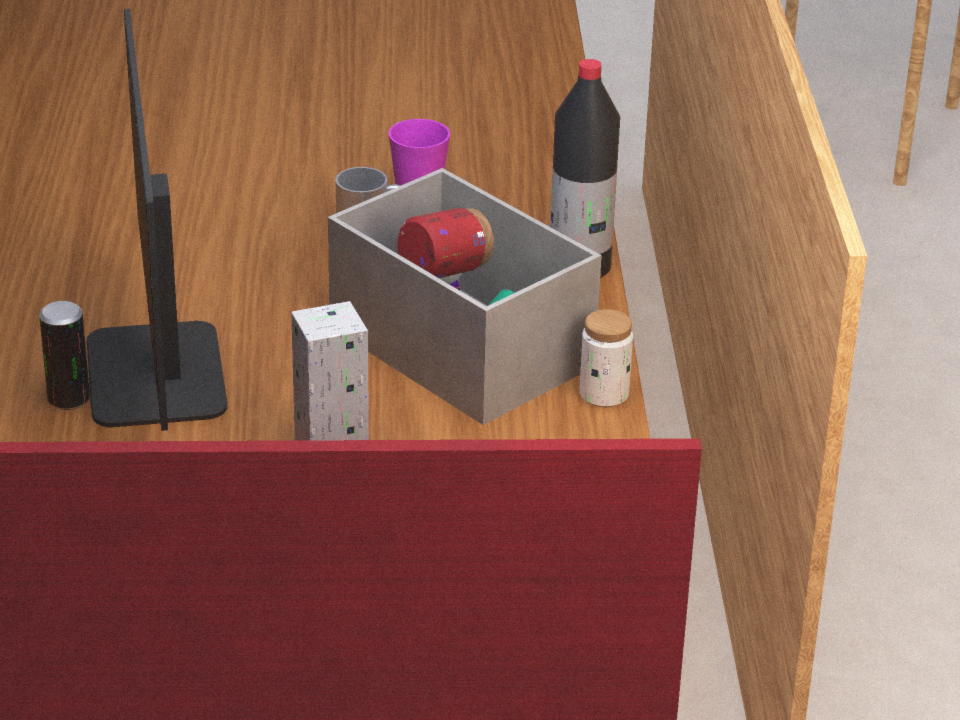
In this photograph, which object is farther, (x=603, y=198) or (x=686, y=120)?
(x=686, y=120)

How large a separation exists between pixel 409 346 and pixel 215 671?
0.532 m

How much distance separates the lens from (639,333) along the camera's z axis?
4292mm

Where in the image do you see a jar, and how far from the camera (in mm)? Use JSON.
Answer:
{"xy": [447, 241], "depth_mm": 2969}

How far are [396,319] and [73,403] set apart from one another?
0.422 m

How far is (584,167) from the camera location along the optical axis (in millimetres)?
3134

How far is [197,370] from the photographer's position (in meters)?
3.011

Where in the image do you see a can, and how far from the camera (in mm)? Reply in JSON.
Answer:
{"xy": [64, 355], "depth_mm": 2899}

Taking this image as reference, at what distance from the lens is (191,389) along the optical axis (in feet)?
9.761

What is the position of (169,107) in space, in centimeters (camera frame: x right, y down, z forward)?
(-48.2, -39.2, 363.4)

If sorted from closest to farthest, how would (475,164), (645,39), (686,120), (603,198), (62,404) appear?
1. (62,404)
2. (603,198)
3. (475,164)
4. (686,120)
5. (645,39)

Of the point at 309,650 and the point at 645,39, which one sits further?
the point at 645,39

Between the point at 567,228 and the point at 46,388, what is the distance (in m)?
0.741

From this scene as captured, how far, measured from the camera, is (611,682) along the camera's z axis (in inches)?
107.05

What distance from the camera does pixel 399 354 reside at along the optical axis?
3021 mm

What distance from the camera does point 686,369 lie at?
4.075 m

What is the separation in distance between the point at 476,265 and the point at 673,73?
1.325 m

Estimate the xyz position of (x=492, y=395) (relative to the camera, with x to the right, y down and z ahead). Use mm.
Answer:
(16, 44, 2928)

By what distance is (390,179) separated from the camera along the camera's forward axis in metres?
3.459
